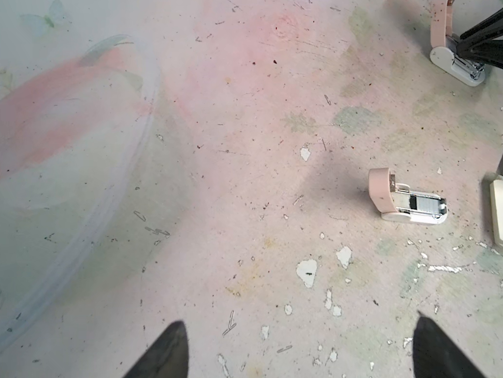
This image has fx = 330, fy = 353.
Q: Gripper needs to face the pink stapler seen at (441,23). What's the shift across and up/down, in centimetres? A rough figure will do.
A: 15 centimetres to the right, then 4 centimetres up.
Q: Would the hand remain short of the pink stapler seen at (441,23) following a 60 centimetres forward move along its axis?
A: No.
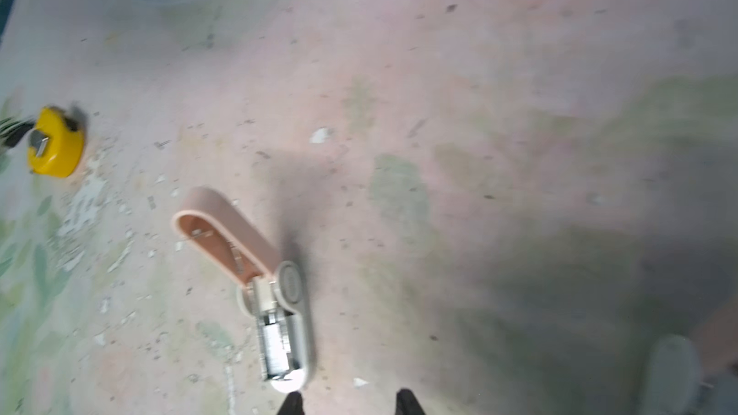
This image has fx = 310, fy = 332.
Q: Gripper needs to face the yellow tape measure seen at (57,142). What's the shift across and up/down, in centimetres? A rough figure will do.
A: 27 centimetres to the left, then 3 centimetres up.
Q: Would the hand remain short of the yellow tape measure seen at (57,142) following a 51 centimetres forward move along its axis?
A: No.
